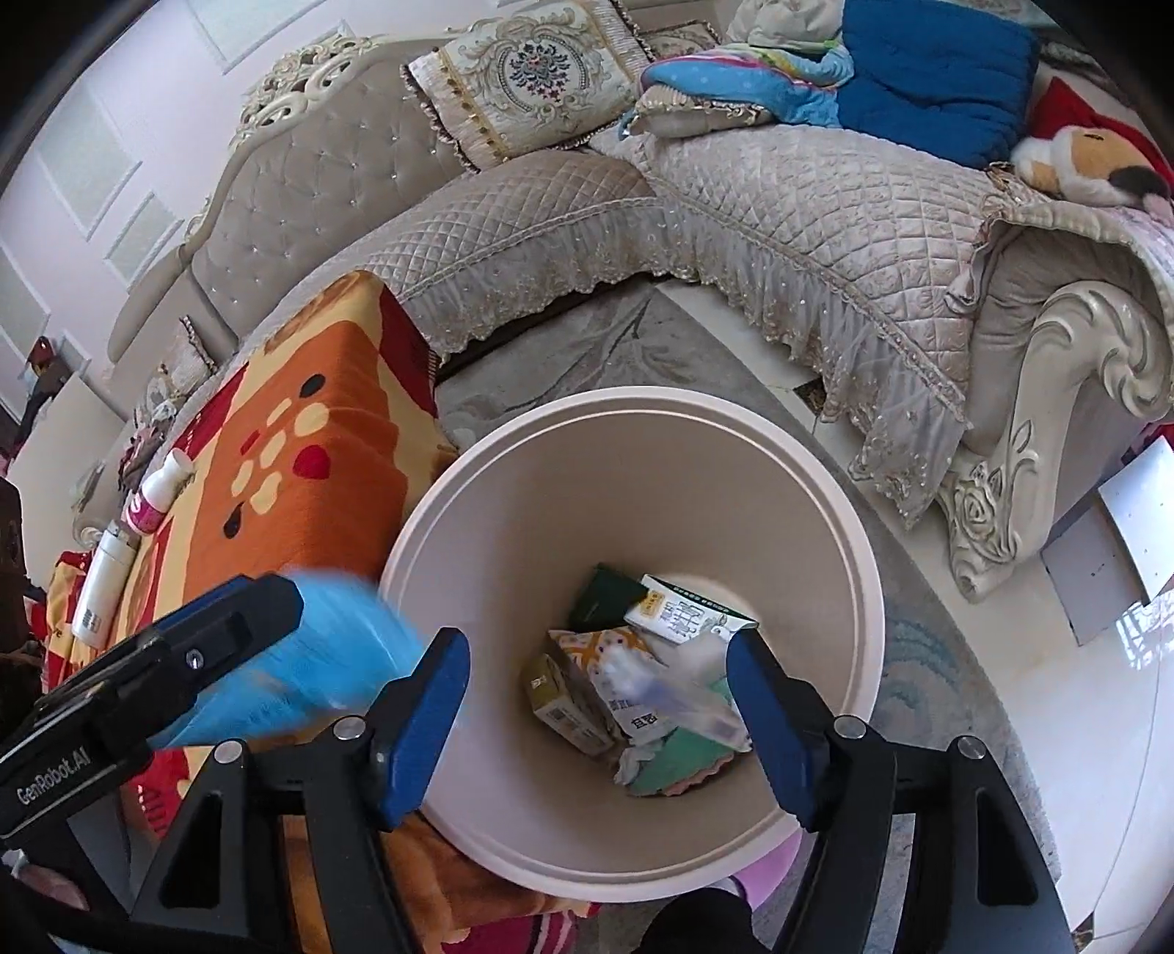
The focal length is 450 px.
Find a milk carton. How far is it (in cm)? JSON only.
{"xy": [682, 613], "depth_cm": 40.1}
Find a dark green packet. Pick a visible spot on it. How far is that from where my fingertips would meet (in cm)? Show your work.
Where the fingertips would meet: at (595, 646), depth: about 12.9 cm
Dark green packet: at (604, 591), depth: about 41.7 cm
Forward = object depth - fingertip depth = 41.7 - 12.9 = 28.8 cm
Right of the fingertips: about 1.2 cm
Down from the fingertips: about 2.8 cm
Straight-line distance = sqrt(forward^2 + right^2 + down^2) = sqrt(28.8^2 + 1.2^2 + 2.8^2) = 29.0 cm
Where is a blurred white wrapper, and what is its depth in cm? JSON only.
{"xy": [660, 690], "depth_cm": 32.9}
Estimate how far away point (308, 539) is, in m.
0.208
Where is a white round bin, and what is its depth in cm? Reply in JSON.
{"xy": [630, 400], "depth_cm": 25.3}
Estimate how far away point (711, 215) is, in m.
0.686
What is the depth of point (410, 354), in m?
0.489
